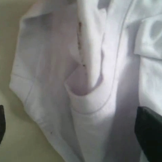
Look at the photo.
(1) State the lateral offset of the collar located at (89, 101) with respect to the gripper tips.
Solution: Right: 0.4 in.
